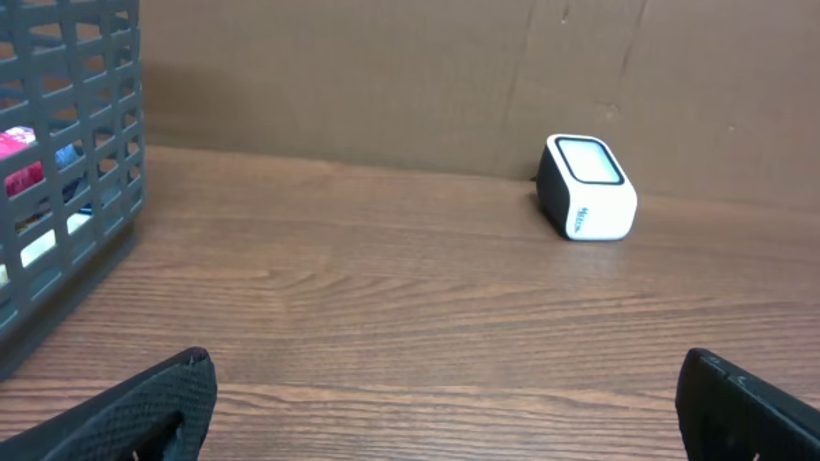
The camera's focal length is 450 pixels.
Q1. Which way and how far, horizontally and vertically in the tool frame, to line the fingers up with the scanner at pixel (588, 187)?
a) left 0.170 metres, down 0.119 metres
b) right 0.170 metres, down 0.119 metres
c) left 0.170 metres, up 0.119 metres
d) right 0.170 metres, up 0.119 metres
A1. b) right 0.170 metres, down 0.119 metres

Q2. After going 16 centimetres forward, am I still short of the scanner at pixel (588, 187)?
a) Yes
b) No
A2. a) Yes

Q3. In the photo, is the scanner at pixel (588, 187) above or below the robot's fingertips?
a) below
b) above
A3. b) above

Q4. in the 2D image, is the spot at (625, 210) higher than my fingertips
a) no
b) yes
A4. b) yes

